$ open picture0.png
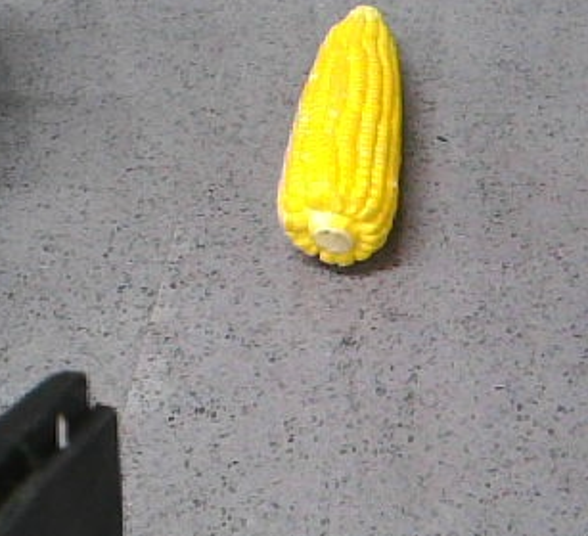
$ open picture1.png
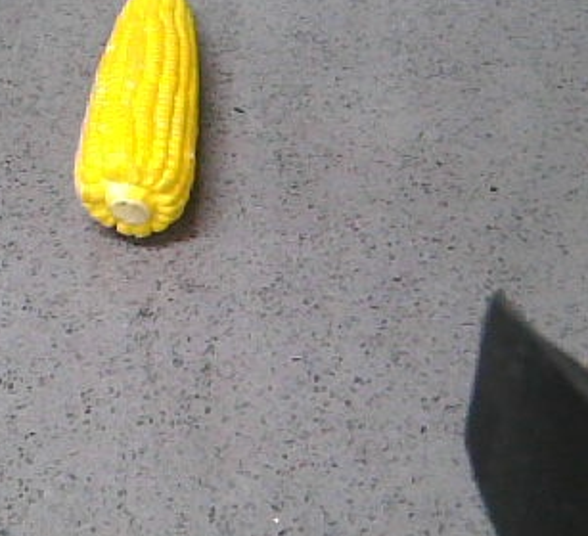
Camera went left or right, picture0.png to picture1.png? right
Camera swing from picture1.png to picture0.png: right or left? left
